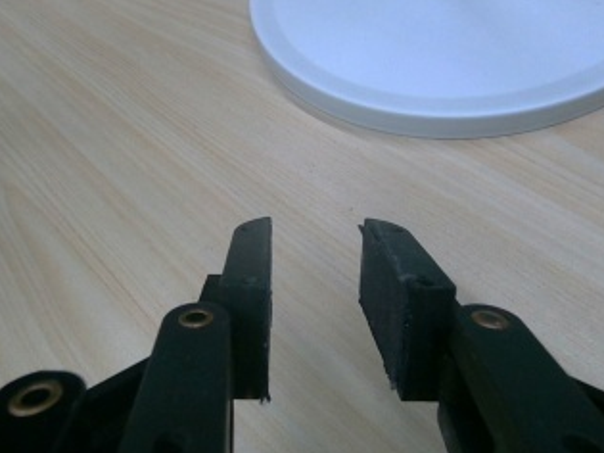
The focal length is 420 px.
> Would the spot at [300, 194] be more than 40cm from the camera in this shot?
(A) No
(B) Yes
(A) No
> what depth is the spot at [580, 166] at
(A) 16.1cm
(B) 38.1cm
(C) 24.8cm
(A) 16.1cm
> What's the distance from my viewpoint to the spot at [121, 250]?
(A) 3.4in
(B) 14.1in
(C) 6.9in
(C) 6.9in
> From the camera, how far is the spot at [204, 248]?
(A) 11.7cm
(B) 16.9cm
(B) 16.9cm
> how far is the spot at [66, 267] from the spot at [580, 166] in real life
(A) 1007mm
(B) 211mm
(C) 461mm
(B) 211mm
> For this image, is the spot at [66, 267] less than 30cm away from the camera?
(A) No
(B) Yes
(B) Yes
